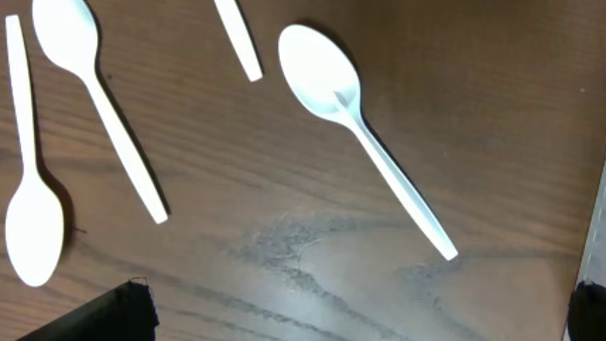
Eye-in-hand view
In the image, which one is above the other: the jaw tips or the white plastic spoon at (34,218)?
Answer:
the white plastic spoon at (34,218)
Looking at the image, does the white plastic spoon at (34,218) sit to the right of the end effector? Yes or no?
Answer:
no
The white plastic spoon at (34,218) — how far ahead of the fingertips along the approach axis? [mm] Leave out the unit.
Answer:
162
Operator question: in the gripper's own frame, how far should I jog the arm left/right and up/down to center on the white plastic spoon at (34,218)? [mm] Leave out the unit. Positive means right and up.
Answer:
(-199, -92)
